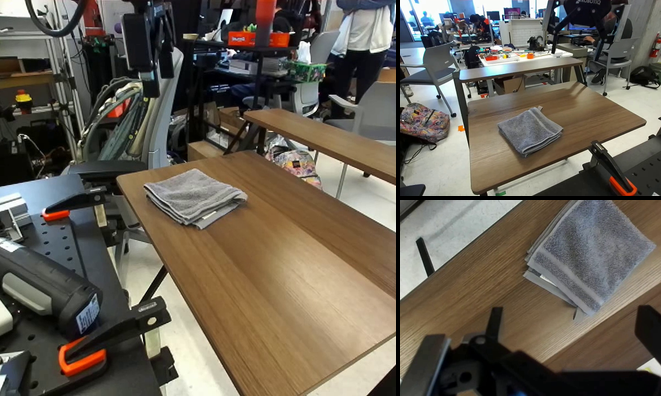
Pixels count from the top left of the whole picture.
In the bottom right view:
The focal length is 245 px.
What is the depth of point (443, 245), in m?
1.128
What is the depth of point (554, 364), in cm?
53.7
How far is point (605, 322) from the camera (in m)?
0.512
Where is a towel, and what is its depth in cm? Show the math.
Location: (593, 243)
Edge pixels: (550, 292), (622, 212)
Apparent span = √((622 − 550)² + (292 − 212)²) = 108 px
Physical span ≈ 18.4 cm
Distance from the camera = focal length × physical span ÷ apparent span = 245 × 18.4 ÷ 108 = 41.7 cm
